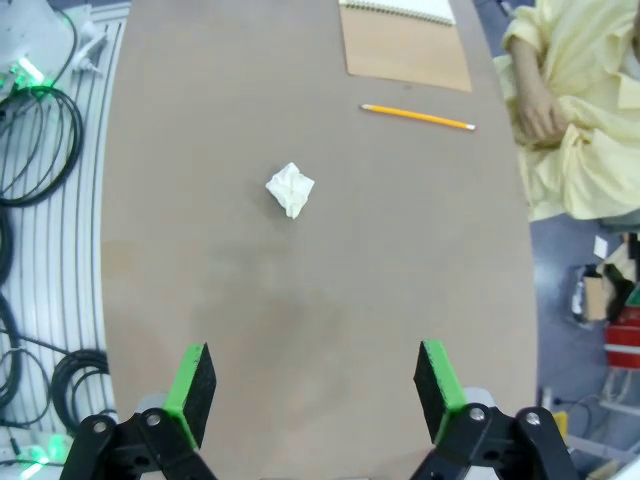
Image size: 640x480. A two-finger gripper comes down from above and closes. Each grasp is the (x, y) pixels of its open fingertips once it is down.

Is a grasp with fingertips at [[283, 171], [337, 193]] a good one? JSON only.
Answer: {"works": false, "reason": "finger_hits_object"}

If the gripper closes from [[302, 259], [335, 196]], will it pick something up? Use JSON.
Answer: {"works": false, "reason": "misses"}

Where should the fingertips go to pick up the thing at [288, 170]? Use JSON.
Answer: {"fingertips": [[261, 178], [314, 204]]}

